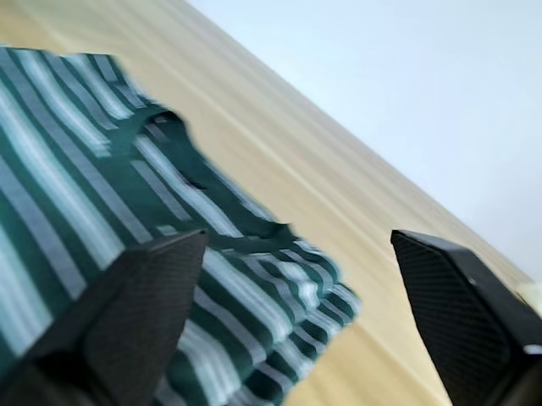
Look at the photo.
[request] So how far away from us is the spot at pixel (417, 13) in this picture? Reply in plain English.
[reply] The range from the camera to the spot at pixel (417, 13) is 497 mm.
[request] In this image, which is closer: the spot at pixel (526, 210) or the spot at pixel (195, 238)? Reply in plain English.
[reply] Of the spot at pixel (526, 210) and the spot at pixel (195, 238), the shallower in depth is the spot at pixel (195, 238).
[request] What is the depth value of the spot at pixel (304, 21)? Reply in plain English.
[reply] The spot at pixel (304, 21) appears at a camera distance of 562 mm.
[request] If I'm looking through this camera, how far away is the spot at pixel (456, 137)? Reply in plain English.
[reply] The spot at pixel (456, 137) lies at roughly 541 mm from the camera.
[request] How far apart, point to point, are the spot at pixel (304, 21) and the spot at pixel (380, 22)? Reply in plain English.
[reply] The Euclidean distance from the spot at pixel (304, 21) to the spot at pixel (380, 22) measures 159 mm.
